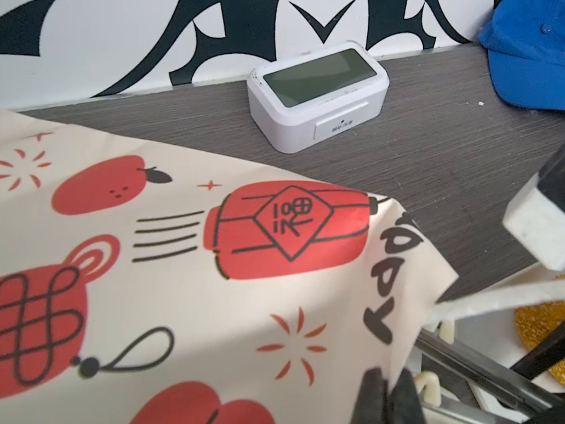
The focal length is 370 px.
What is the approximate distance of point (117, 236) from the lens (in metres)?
0.207

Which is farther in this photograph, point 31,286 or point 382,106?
point 382,106

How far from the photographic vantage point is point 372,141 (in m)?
0.379

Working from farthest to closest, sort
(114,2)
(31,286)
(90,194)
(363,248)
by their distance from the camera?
1. (114,2)
2. (90,194)
3. (31,286)
4. (363,248)

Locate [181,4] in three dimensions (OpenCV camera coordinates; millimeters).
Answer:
(-97, -195, 395)

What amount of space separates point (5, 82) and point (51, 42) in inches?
2.24

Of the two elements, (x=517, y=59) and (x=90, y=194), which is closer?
(x=90, y=194)

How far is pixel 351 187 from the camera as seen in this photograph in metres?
0.348

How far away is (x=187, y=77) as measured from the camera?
0.454m

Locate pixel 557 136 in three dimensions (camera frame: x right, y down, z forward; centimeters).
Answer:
(33.3, -8.5, 37.8)

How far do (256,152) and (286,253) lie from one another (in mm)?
219

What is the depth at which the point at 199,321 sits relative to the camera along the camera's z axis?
0.164m

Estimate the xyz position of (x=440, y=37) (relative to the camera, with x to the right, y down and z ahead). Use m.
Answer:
(0.234, -0.246, 0.500)

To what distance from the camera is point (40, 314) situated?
0.189 meters

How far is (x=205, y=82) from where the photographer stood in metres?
0.458

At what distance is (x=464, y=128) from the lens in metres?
0.388

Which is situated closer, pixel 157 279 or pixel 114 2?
pixel 157 279

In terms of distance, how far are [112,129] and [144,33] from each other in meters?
0.100

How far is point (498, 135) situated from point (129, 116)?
0.391 metres

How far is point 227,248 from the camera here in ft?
0.591

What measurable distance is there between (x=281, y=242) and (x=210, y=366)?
51 mm

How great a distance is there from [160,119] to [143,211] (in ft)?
0.669

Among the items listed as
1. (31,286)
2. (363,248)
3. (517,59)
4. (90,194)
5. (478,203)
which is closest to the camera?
(363,248)
